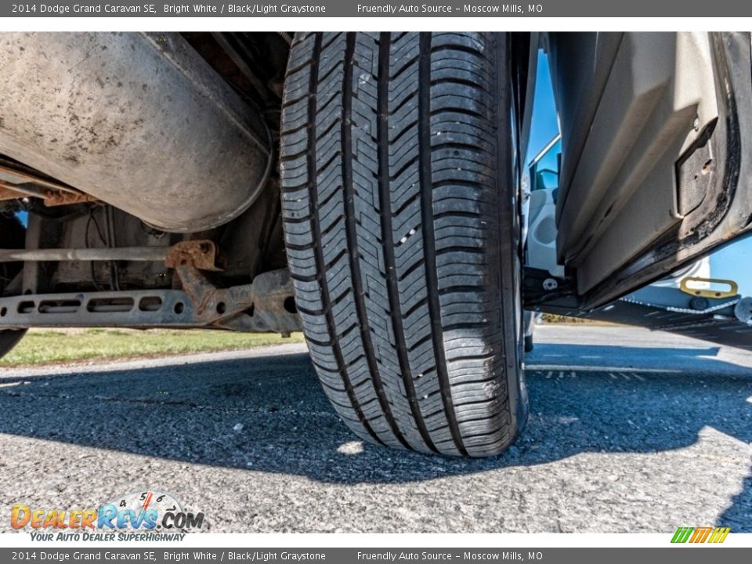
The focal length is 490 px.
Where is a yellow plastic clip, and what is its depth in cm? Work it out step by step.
Pixel: (709, 290)
Opposite edges: (679, 285), (738, 290)
Apparent size = √((738 - 679)² + (290 - 285)²) = 59 px
Actual size ≈ 10.6 cm
Distance from the camera = focal length × actual size / apparent size = 490 × 10.6 / 59 = 88.0 cm
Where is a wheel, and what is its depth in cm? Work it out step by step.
Pixel: (406, 233)
Opposite edges: (377, 36), (440, 453)
Apparent size = √((440 - 377)² + (453 - 36)²) = 422 px
Actual size ≈ 40.7 cm
Distance from the camera = focal length × actual size / apparent size = 490 × 40.7 / 422 = 47.3 cm
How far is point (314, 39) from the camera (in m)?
0.501
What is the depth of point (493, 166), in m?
0.466
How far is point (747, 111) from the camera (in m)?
0.390
